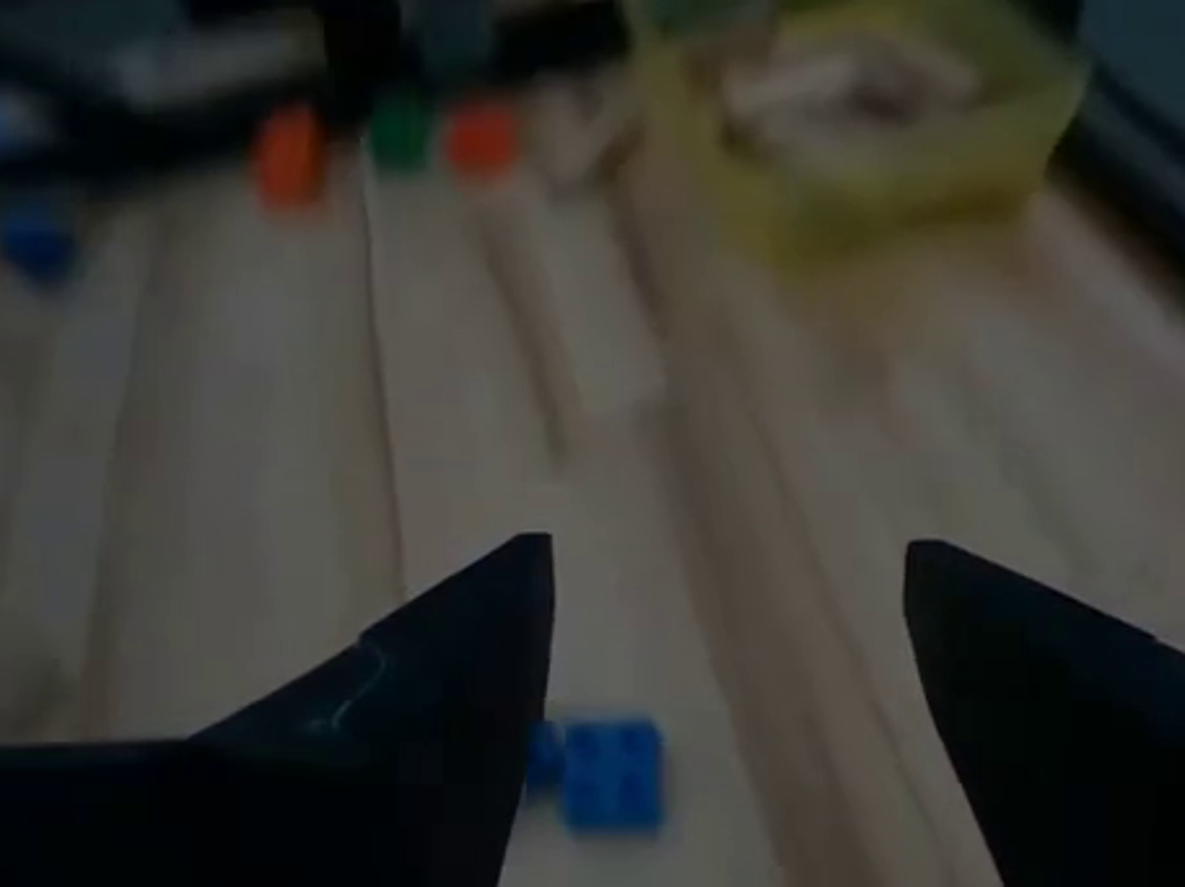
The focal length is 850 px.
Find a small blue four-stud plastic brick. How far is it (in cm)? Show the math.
Pixel: (613, 748)
Edges: (563, 775), (662, 775)
Size in pixels = 662 - 563 = 99 px
Real size ≈ 3.3 cm
Depth = focal length · real size / size in pixels = 850 · 3.3 / 99 = 28.3 cm
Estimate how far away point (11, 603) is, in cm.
37.2
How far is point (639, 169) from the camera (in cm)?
51.3
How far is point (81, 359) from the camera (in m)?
0.467
